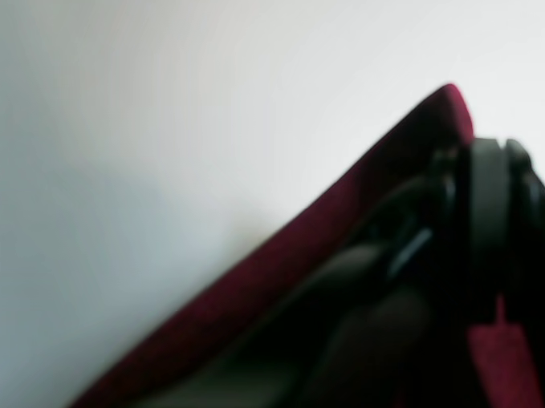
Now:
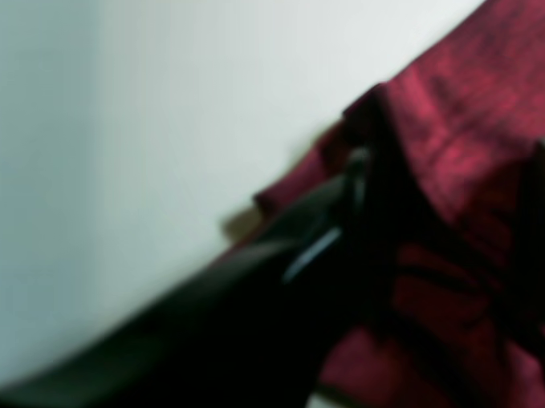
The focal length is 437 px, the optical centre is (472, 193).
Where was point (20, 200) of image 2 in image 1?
out of view
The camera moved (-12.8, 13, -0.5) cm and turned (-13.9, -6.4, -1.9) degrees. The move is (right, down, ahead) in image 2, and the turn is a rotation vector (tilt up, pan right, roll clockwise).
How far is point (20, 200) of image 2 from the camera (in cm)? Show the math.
In image 1: out of view, so can't triangulate
Depth by eye ≈ 9.3 cm
